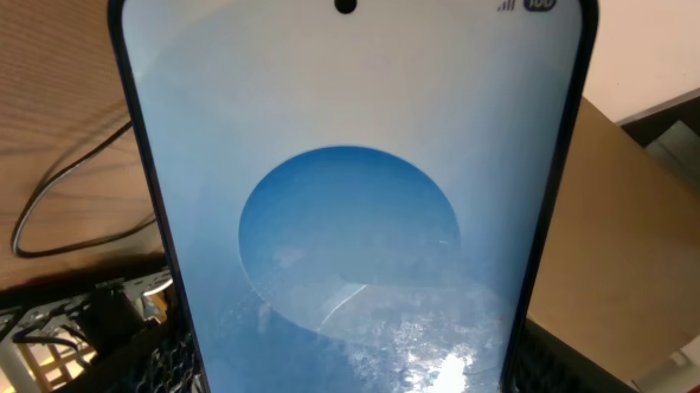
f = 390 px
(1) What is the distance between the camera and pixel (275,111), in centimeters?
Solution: Roughly 6.7 cm.
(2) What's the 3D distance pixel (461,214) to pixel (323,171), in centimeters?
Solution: Roughly 2.7 cm.
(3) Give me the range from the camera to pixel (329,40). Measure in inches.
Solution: Roughly 2.5 in.
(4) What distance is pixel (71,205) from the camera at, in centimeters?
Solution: Roughly 37.1 cm.
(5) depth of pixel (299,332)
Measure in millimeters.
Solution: Roughly 86 mm.
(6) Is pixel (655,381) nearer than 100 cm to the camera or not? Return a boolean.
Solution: False
